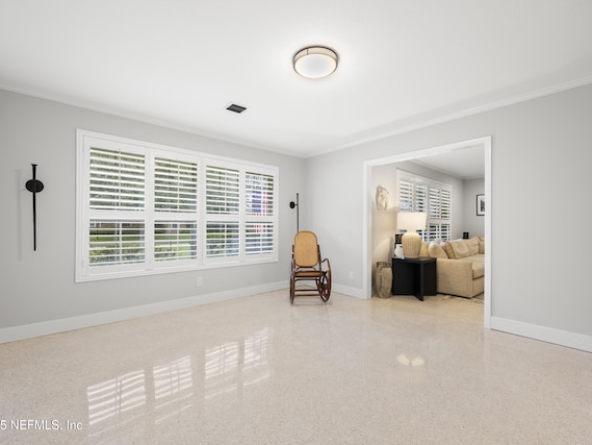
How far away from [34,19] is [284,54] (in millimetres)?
1670

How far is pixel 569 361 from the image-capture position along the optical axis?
2407mm

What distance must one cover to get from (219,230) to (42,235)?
1996mm

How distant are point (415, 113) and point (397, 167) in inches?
81.3

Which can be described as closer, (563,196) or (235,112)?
(563,196)

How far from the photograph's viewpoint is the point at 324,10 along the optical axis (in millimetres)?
1843

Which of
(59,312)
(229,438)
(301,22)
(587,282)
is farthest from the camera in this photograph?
(59,312)

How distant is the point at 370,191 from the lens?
4590 millimetres

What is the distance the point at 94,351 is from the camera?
8.64 feet

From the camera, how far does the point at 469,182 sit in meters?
8.08

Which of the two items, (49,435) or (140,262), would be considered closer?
(49,435)

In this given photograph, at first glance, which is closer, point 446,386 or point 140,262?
point 446,386

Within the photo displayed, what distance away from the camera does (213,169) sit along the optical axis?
4377mm

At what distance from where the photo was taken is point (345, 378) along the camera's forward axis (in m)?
2.15

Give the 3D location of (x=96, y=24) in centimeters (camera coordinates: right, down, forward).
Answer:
(-134, -133, 201)

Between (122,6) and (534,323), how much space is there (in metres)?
4.31

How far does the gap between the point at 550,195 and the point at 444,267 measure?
2.16 metres

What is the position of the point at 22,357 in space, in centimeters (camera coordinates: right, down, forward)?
(-230, 114, 252)

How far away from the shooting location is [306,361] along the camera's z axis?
7.98 ft

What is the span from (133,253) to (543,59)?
178 inches

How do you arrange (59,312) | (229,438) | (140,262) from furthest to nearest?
(140,262), (59,312), (229,438)

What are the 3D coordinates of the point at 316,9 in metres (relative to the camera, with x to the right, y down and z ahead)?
(0.13, -1.33, 1.84)

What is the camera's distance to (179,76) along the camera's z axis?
2.69m
